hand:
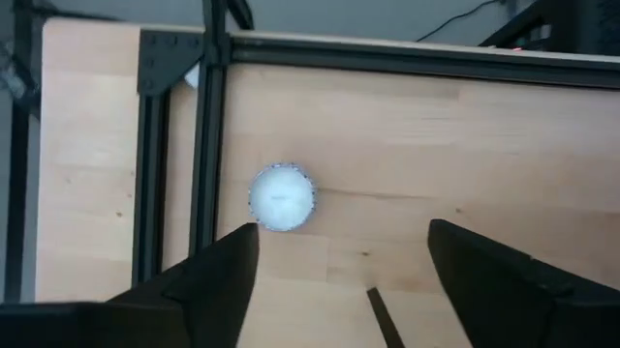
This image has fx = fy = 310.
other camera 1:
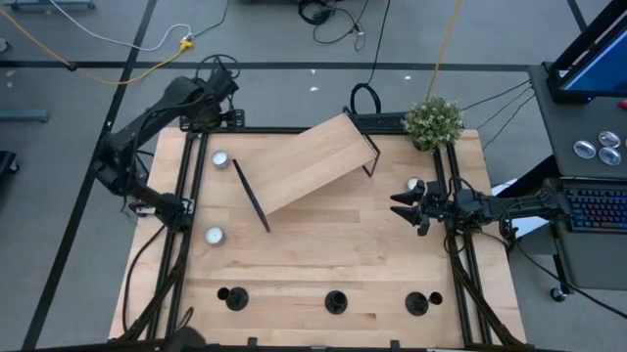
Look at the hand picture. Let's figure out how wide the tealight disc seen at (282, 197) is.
That'd be about 0.057m.
